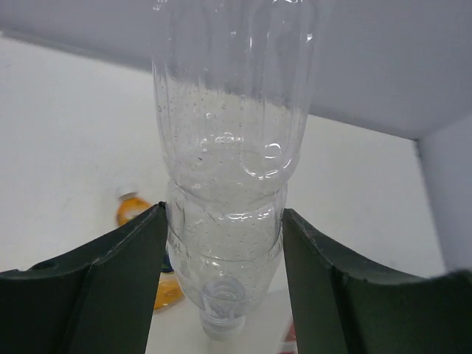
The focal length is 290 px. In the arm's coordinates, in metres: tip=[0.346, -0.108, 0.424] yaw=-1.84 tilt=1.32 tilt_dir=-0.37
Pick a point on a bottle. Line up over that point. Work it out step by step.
Bottle: pixel (133, 206)
Spot straight below the gripper: (224, 213)
Gap right in the picture ~ -0.038 m
Gap up in the picture ~ 0.107 m
Picture right, in the arm's axes = (cos(yaw), sin(yaw)) = (cos(-1.84), sin(-1.84)) = (-0.266, -0.964)
Picture up, in the arm's axes = (-sin(yaw), cos(yaw)) = (0.964, -0.266)
Move = gap right * picture right + gap up * picture up = -0.038 * (-0.266, -0.964) + 0.107 * (0.964, -0.266) = (0.113, 0.008) m
New position = tip + move = (0.346, -0.108) + (0.113, 0.008) = (0.459, -0.100) m
Distance to move = sqrt(0.113**2 + 0.008**2) = 0.113 m
Already lined up (within 0.02 m)? 0.113 >= 0.02, so no
